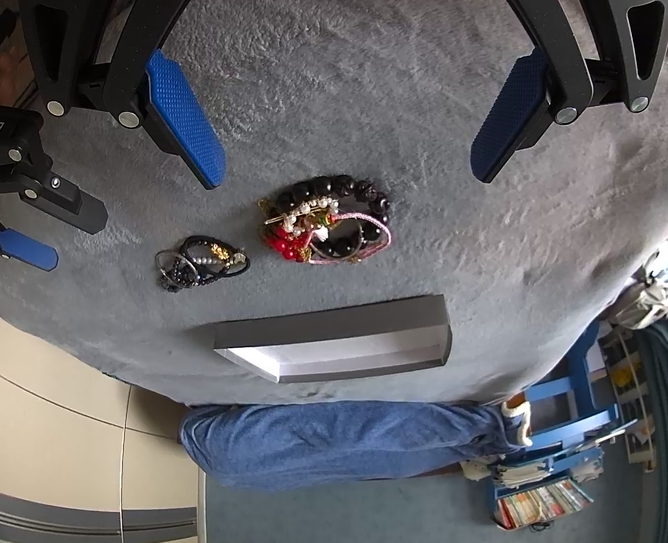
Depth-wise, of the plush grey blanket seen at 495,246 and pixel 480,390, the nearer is the plush grey blanket seen at 495,246.
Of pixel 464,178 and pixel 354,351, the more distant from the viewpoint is pixel 354,351.
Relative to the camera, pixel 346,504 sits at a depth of 148 cm.
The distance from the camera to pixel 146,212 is 21 cm.
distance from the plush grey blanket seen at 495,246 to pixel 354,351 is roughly 29 cm
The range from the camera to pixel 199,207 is 21 cm.
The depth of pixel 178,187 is 19 cm.
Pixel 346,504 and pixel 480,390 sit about 130 cm from each other.
